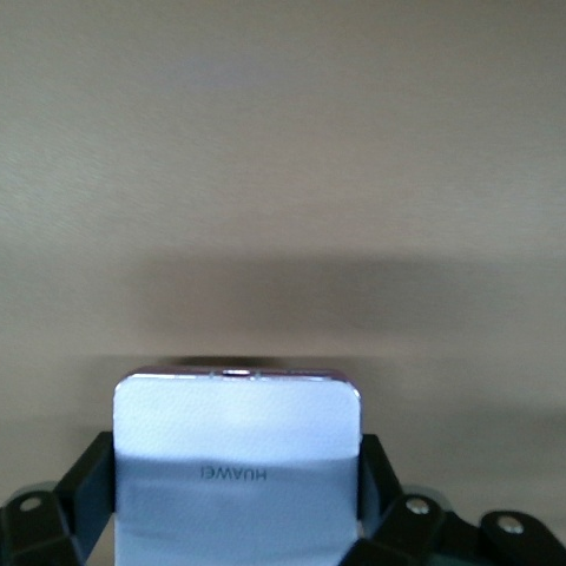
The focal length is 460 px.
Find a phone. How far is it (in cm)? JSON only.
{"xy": [237, 459], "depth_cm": 13.2}
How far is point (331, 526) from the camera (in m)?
0.13
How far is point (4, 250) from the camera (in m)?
0.16
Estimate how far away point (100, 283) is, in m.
0.17
